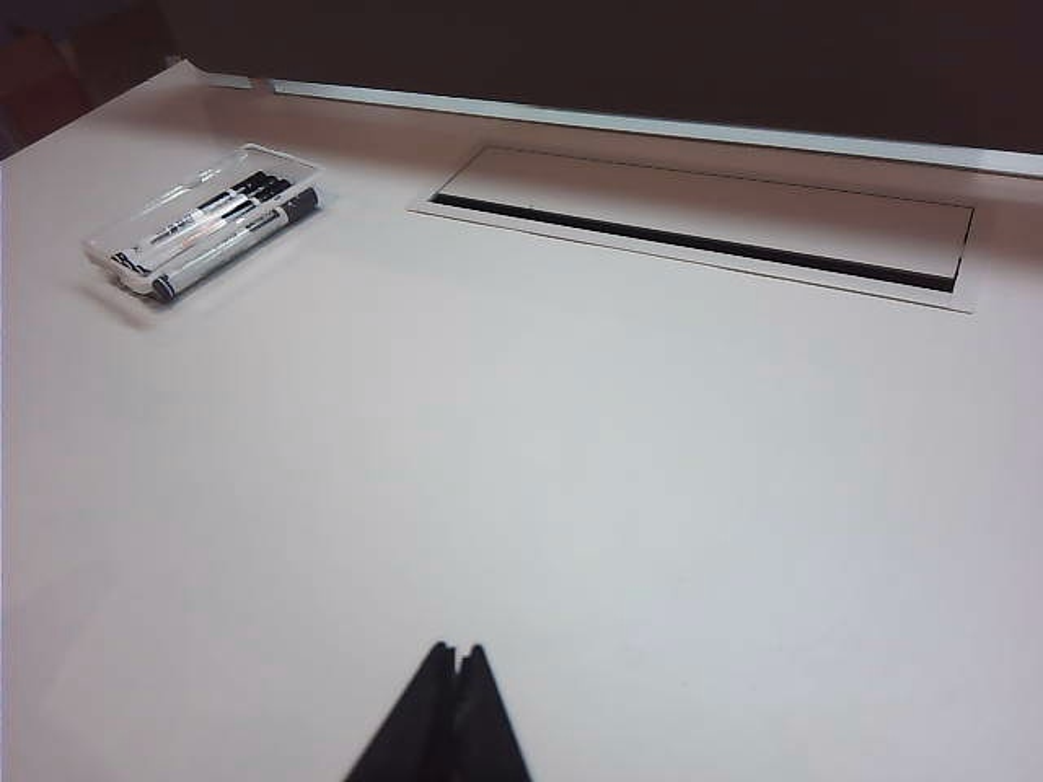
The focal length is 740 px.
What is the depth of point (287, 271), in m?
0.544
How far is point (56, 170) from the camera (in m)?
0.736
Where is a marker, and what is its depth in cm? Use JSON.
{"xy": [284, 215], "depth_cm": 57.8}
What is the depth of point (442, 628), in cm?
31.9
